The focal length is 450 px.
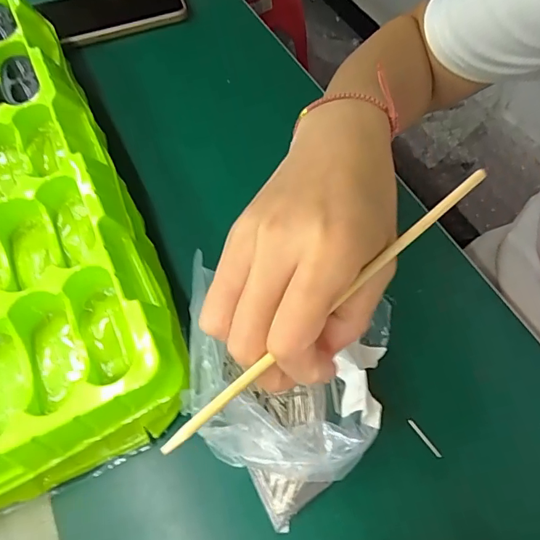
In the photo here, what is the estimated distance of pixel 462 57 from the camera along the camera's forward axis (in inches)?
12.24

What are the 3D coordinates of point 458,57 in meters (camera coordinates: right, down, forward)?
(0.131, -0.148, 0.312)

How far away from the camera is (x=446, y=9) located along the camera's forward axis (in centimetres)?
30.2

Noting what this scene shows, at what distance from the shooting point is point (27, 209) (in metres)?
0.294

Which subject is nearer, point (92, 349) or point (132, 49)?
point (92, 349)

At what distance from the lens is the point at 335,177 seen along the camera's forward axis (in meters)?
0.193

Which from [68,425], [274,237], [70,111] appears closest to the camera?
[274,237]

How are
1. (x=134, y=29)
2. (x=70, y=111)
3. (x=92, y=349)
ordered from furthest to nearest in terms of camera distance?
(x=134, y=29)
(x=70, y=111)
(x=92, y=349)

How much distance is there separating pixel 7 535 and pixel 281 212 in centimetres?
23.2

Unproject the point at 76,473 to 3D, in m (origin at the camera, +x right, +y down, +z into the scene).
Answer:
(-0.106, 0.111, 0.246)

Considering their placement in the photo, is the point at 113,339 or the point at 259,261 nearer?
the point at 259,261

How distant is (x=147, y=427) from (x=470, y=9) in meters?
0.324

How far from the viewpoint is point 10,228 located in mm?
297

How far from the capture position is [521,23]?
273 mm

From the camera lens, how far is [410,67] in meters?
0.335

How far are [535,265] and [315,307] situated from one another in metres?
0.300

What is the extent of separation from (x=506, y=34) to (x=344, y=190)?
7.50 inches

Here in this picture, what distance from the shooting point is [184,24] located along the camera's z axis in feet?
1.523

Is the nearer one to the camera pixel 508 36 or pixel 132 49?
pixel 508 36

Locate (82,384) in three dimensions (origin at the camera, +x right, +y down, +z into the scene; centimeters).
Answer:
(-9.3, 5.7, 22.2)

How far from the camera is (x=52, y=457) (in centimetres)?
22.6

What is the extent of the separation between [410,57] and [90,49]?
311mm

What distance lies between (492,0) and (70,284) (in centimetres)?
30.3
